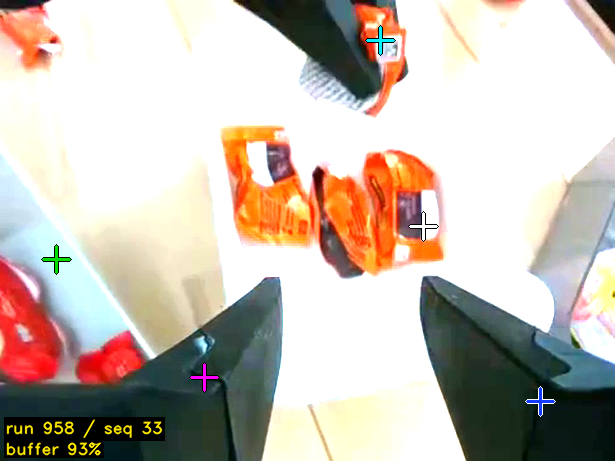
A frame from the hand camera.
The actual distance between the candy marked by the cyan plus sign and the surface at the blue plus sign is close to 4.5 inches.
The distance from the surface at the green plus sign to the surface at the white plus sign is 8.5 inches.
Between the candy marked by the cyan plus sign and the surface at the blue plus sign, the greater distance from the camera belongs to the candy marked by the cyan plus sign.
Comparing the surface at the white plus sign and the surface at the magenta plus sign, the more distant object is the surface at the white plus sign.
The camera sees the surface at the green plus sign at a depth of 9.9 inches.
